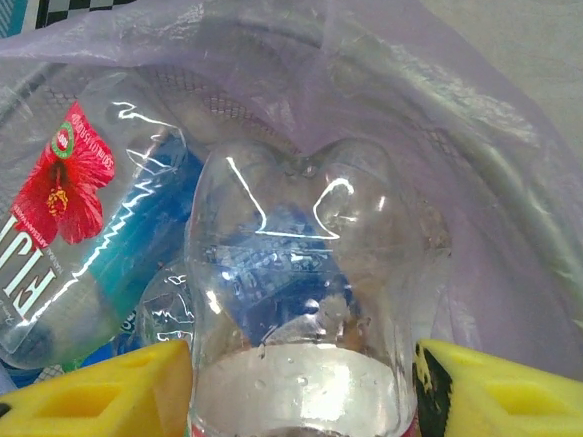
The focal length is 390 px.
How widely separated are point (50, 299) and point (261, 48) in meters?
0.112

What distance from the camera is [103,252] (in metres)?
0.132

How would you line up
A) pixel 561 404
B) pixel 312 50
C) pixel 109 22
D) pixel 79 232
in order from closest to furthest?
pixel 561 404 < pixel 312 50 < pixel 109 22 < pixel 79 232

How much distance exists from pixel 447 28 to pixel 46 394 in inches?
14.94

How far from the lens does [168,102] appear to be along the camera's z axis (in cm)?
12.9

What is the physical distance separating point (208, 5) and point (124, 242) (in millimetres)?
79

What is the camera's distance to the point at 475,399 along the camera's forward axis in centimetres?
6.4

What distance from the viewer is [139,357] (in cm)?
8.2

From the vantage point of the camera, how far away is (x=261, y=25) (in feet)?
0.320

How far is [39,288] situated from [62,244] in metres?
0.020

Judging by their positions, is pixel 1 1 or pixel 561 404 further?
pixel 1 1

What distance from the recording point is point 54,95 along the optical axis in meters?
0.142

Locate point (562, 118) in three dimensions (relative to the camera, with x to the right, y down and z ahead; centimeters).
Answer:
(22.0, -8.1, 31.2)

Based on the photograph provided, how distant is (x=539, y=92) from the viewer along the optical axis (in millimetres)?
320

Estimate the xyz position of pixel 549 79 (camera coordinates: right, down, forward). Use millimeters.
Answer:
(213, -115, 317)

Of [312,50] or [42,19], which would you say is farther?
[42,19]

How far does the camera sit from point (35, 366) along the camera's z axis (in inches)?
6.14

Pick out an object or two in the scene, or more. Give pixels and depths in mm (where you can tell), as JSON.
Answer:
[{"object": "red-flower bottle", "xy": [71, 221], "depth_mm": 133}, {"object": "clear bottle", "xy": [300, 271]}]
